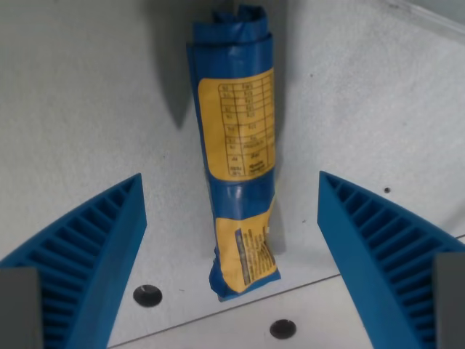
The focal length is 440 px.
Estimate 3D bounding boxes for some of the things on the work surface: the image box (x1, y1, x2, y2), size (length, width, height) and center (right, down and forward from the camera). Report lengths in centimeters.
blue plastic snack wrapper: [187, 5, 280, 300]; [14.6, 3.8, 3.4]; [0.2, -0.5, 22.2] cm

